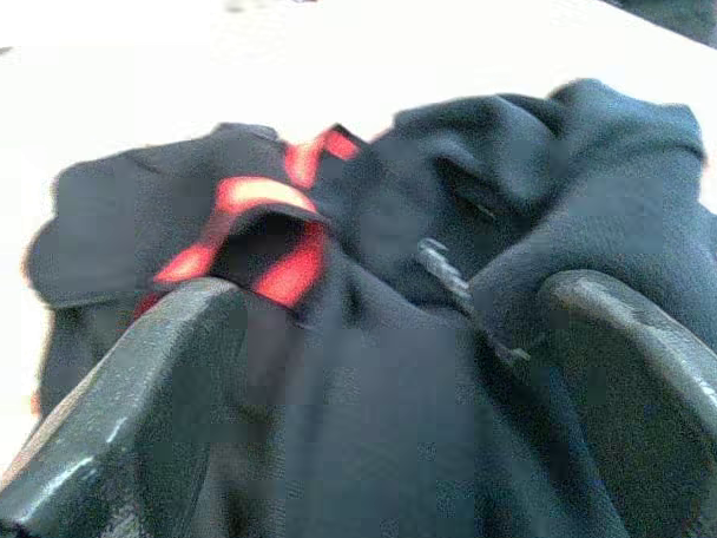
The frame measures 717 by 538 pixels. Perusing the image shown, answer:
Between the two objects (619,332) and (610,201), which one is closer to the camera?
(619,332)

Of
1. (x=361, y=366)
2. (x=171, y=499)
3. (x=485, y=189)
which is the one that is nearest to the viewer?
(x=171, y=499)

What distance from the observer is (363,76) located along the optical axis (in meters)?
0.432

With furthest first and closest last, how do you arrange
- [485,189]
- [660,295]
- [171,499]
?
[485,189], [660,295], [171,499]

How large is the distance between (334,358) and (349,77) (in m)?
0.366

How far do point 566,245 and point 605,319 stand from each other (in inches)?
1.15

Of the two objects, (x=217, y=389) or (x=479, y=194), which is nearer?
(x=217, y=389)

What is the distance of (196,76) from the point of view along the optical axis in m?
0.477

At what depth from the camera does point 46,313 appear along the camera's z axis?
20.2 cm

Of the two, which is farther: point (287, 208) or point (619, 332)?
point (287, 208)

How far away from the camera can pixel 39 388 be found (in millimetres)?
180

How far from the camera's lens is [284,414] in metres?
0.113

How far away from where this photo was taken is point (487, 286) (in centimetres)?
11.2

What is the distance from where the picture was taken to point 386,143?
0.625 feet

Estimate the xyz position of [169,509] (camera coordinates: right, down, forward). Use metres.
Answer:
(-0.027, 0.034, 0.067)

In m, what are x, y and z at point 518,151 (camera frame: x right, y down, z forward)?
(0.052, -0.038, 0.153)

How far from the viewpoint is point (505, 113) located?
16.0cm

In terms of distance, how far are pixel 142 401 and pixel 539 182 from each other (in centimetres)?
12.7

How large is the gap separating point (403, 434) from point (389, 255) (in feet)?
0.236

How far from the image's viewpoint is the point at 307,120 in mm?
367

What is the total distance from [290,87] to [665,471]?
16.59 inches

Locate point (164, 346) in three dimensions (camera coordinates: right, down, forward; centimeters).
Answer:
(-2.8, 1.1, 6.9)

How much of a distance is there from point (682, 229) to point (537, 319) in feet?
0.119
